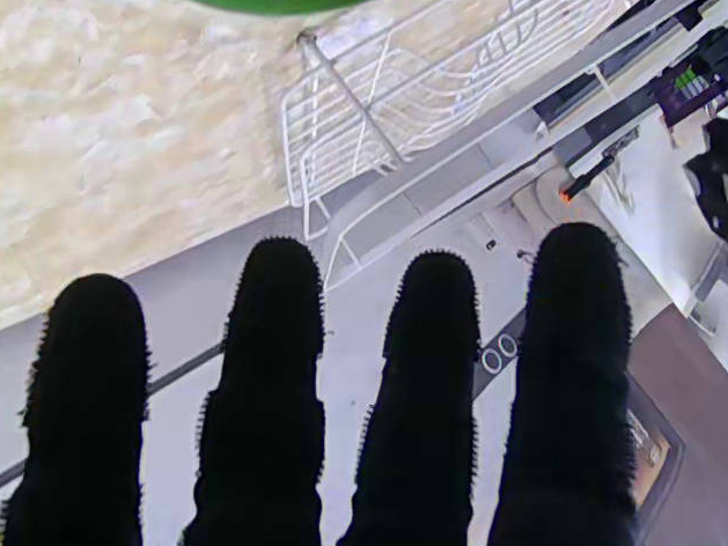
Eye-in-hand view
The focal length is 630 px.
Prompt: is the point at (235,189) nearer to camera compared to the point at (44,48)
Response: No

Prompt: How far does the point at (26,283) lie from the point of view of this shot? A rough figure will do. Answer in a sentence.
Response: The camera depth at the point at (26,283) is 41 cm.

Prompt: Which has the lower depth value, the point at (17,1) or the point at (504,325)? Answer in a sentence.
Response: Of the two, the point at (17,1) and the point at (504,325), the one nearest the camera is the point at (17,1).

Prompt: What's the 3D distance the point at (76,400) to the point at (26,283)? A rough figure will do. Answer in a sentence.
Response: The segment joining the point at (76,400) and the point at (26,283) has a length of 35 cm.

Prompt: Give me the range from the camera to the point at (76,400). A rough figure will do. Answer in a sentence.
Response: In this image, the depth of the point at (76,400) is roughly 10 cm.

Prompt: What's the distance between the point at (44,48) and the point at (72,273)? A rough figure will do. Answer in a sentence.
Response: The point at (72,273) lies at a distance from the point at (44,48) of about 25 cm.

